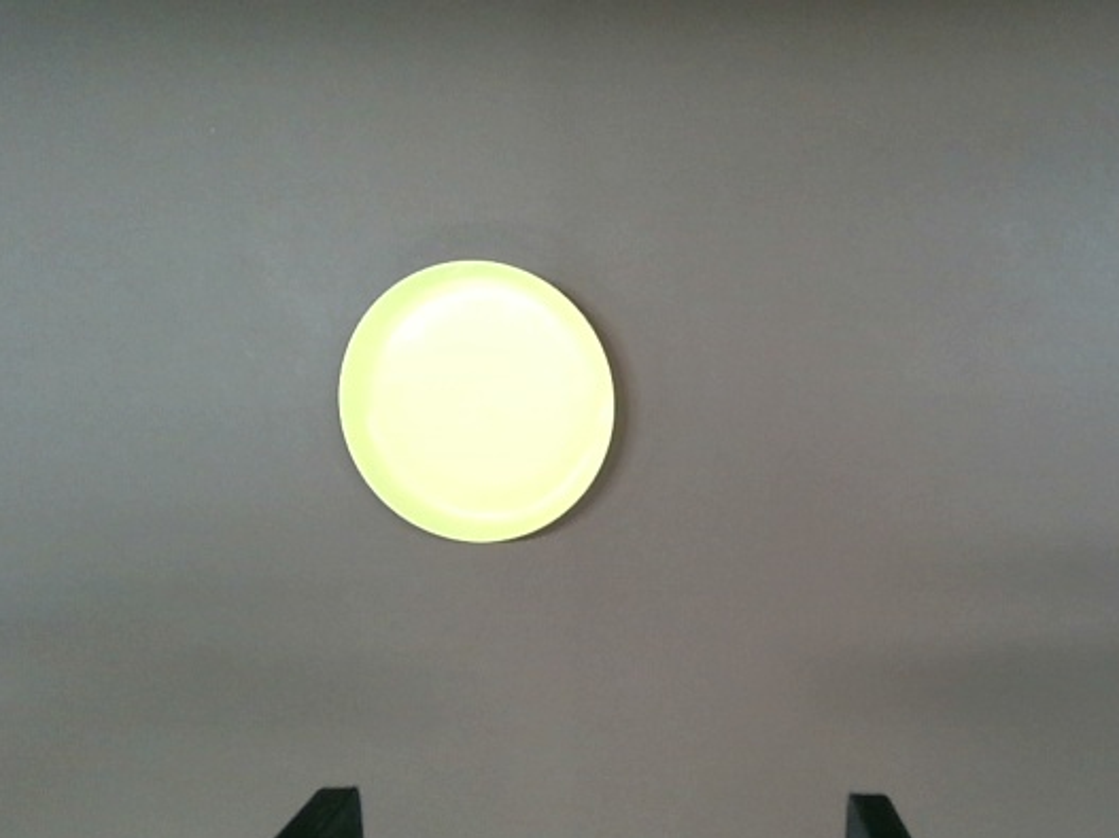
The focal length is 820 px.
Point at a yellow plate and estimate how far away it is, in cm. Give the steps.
Position in the image: (476, 393)
Edges: (476, 262), (476, 542)
Apparent size = 542 - 262 = 280 px
Physical size ≈ 18.6 cm
Distance from the camera = focal length · physical size / apparent size = 820 · 18.6 / 280 = 54.5 cm
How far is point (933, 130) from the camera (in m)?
0.520
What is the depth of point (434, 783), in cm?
60.3
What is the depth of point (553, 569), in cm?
57.5
